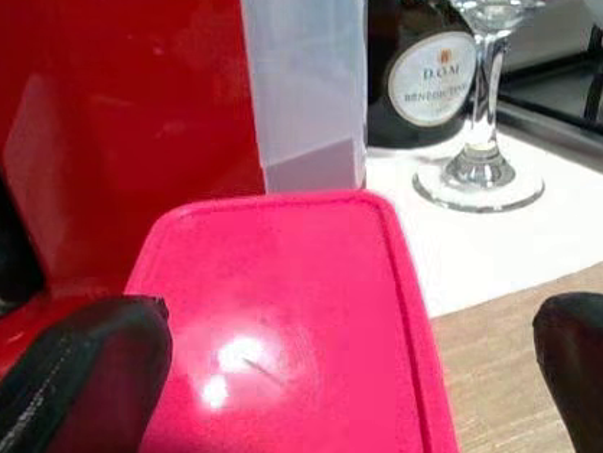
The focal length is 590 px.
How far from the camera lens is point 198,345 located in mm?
120

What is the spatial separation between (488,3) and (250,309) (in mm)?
202

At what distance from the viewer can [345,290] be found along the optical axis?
130 mm

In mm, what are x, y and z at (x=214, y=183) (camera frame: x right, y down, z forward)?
(-25, -12, 170)

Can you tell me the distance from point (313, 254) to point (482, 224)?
0.538ft

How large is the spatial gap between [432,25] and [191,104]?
0.207 metres

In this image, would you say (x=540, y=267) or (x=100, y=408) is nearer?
(x=100, y=408)

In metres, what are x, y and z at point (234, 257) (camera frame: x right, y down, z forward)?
(-0.017, 0.008, 0.145)

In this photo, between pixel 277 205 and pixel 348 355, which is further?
pixel 277 205

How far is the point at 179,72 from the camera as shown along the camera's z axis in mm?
151

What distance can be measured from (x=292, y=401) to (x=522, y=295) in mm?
151

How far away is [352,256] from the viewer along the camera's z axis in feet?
0.462

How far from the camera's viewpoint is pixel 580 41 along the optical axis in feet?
1.544

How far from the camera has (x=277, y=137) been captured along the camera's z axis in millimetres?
176

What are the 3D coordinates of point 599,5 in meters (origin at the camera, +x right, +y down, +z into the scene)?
(0.189, -0.140, 0.374)

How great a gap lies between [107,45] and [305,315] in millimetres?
79

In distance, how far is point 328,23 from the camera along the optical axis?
0.174 m

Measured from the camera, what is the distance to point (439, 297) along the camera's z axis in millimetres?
236

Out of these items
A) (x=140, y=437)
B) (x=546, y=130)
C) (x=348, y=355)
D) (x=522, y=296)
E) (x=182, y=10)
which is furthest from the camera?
(x=546, y=130)

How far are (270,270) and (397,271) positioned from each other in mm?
30

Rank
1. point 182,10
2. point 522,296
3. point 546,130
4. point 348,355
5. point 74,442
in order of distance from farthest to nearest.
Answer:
point 546,130, point 522,296, point 182,10, point 348,355, point 74,442

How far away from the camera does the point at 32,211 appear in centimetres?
15.7

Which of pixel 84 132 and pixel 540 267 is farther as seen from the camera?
pixel 540 267
